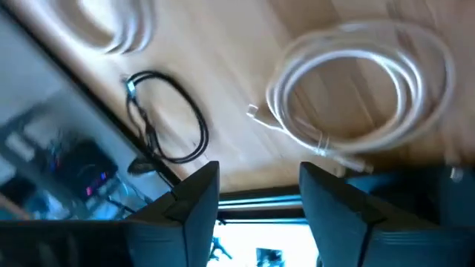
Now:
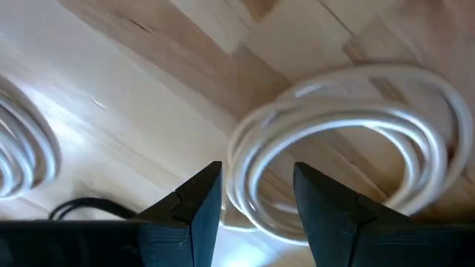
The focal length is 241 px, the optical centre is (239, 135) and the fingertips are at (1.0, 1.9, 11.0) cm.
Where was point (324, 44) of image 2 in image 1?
out of view
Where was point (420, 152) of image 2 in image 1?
[409, 93]
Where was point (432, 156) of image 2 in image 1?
[416, 99]
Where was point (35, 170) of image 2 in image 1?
[133, 40]
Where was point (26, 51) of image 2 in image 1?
out of view
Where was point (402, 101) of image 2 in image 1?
[411, 52]
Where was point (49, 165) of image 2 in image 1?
[143, 38]
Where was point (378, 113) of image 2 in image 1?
[390, 52]
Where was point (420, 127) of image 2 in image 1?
[415, 72]
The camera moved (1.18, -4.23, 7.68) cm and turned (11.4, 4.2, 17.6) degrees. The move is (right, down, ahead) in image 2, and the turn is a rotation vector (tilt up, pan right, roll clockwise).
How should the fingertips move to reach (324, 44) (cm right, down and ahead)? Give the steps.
Match in image 1: out of view, so can't triangulate
Depth by eye ≈ 12.4 cm
Right of the camera = (x − centre x) × depth / focal length = (324 − 239) × 12.4 / 241 = 4.4 cm
Down from the camera = (y − centre y) × depth / focal length = (44 − 135) × 12.4 / 241 = -4.7 cm
From the fingertips = (right, down, depth) − fingertips = (4.4, -4.7, 12.4) − (1.0, 1.9, 11.0) = (3.4, -6.6, 1.4) cm
Is that point where the fingertips would close? no
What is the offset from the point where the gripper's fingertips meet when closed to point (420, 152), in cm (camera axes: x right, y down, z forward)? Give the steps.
Match in image 1: (409, 93)
Lens distortion: small
Corrected for the turn = (409, 93) rotated by (-11.4, -4.2, -17.6) degrees = (367, 98)
Disparity in y = 98 − 152 = -54 px
Pixels from centre = 98 − 135 = -37 px
Depth = (focal length × move down − pixels from centre × move ahead) / disparity = (241 × (-4.23) − (-37) × 7.68) / (-54) = (-1019.43 − (-284.16)) / (-54) = -735.27 / (-54) = 13.6 cm
Right of the camera ≈ 10.4 cm
Down from the camera ≈ 1.0 cm
From the fingertips = (right, down, depth) − fingertips = (10.4, 1.0, 13.6) − (1.0, 1.9, 11.0) = (9.4, -0.9, 2.6) cm
Is that point where the fingertips would close? no
